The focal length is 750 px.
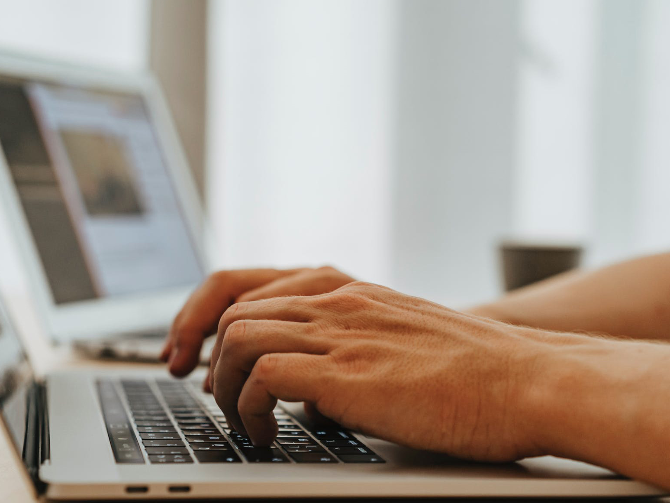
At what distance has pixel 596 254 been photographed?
228 centimetres

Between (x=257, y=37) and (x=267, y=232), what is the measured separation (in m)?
0.60

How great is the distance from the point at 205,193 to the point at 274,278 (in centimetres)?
155

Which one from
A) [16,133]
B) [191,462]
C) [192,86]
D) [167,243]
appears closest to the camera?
[191,462]

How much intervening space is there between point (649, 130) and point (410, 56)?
2.37 feet

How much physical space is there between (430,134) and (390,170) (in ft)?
0.56

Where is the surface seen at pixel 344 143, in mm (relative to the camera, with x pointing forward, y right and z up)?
(2322, 29, 332)

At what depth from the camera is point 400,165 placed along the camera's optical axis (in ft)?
7.71

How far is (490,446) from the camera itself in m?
0.40

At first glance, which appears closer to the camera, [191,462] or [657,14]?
[191,462]

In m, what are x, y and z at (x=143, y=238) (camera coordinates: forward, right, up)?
(1.03, -0.27, 0.02)

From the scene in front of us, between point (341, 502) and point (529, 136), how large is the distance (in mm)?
2071

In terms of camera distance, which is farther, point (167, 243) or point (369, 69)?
point (369, 69)

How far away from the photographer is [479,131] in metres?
2.33

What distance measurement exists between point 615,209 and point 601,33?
0.51m

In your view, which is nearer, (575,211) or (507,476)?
(507,476)

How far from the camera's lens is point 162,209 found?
1099mm

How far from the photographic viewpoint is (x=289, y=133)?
2.34 metres

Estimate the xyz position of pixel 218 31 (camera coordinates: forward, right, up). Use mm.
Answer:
(2309, -360, 680)

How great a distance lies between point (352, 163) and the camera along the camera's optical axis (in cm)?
232

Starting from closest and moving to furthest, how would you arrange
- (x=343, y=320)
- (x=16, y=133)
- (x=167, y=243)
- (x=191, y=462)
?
(x=191, y=462), (x=343, y=320), (x=16, y=133), (x=167, y=243)

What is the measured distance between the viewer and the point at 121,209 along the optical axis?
3.29 feet

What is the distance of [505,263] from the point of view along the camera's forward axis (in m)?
1.24
